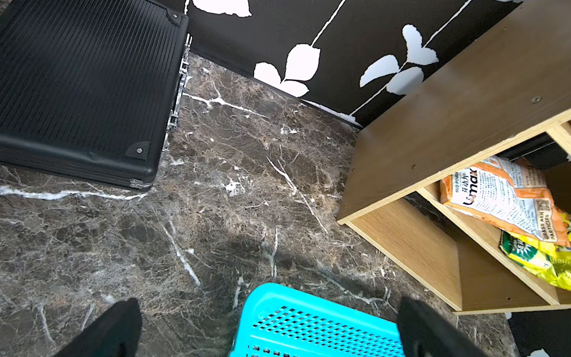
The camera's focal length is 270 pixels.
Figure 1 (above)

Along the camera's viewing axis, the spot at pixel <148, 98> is 34 cm out.
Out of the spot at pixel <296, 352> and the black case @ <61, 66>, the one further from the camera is the spot at pixel <296, 352>.
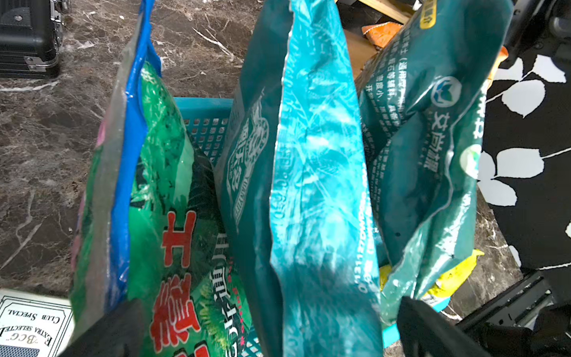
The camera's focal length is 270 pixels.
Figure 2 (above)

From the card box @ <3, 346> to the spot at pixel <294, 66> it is 30 cm.
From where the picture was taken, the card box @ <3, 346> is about 20 cm away.
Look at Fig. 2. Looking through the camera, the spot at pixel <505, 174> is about 70 cm away.
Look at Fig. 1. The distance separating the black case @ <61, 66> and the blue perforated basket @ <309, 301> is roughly 38 cm.
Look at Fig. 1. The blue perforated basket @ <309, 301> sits 28 cm from the camera.
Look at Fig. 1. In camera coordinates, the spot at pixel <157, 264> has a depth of 33 cm.
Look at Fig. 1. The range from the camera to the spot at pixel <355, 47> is 53 cm.
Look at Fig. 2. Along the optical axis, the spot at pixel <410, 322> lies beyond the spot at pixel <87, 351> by 3 cm.
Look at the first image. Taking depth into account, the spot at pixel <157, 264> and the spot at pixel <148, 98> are 20 cm apart.
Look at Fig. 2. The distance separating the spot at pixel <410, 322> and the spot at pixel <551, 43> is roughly 32 cm.
